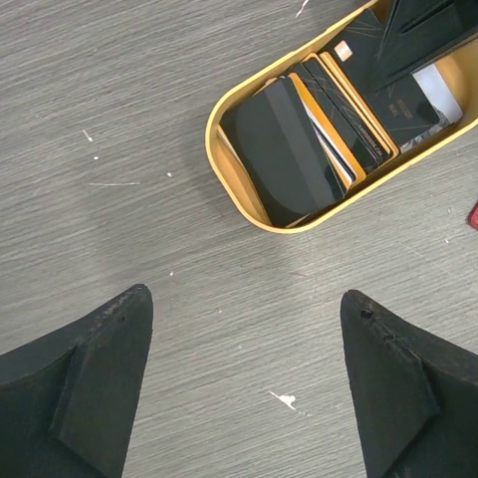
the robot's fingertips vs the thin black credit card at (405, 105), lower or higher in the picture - Lower.
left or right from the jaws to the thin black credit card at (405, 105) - Right.
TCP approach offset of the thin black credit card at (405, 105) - 17.3cm.
